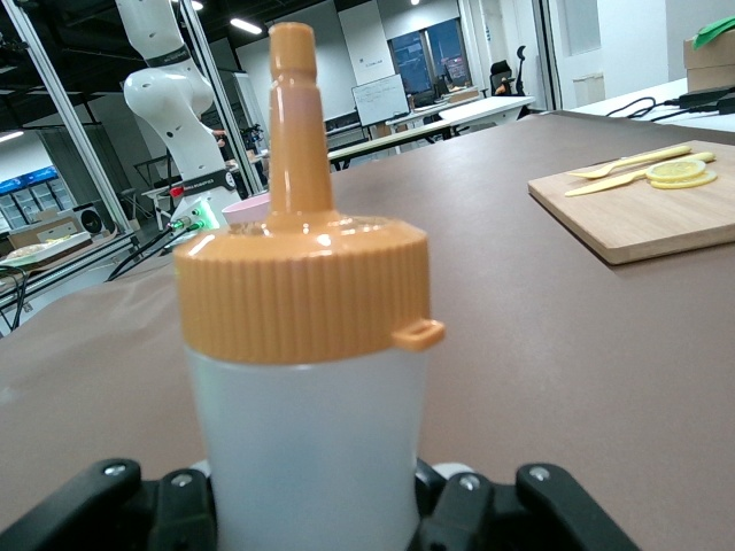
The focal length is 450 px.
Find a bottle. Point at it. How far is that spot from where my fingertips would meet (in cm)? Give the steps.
Where the fingertips would meet: pixel (341, 439), depth ≈ 16.4 cm
Bottle: pixel (304, 344), depth ≈ 8.0 cm
Forward = object depth - fingertip depth = 8.0 - 16.4 = -8.4 cm
Right of the fingertips ≈ -0.1 cm
Down from the fingertips ≈ -4.8 cm
Distance = √(forward² + right² + down²) = √((-8.4)² + (-0.1)² + (-4.8)²) = 9.7 cm
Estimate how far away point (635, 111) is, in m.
1.111
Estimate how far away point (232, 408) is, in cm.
8.6
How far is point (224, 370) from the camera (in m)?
0.083
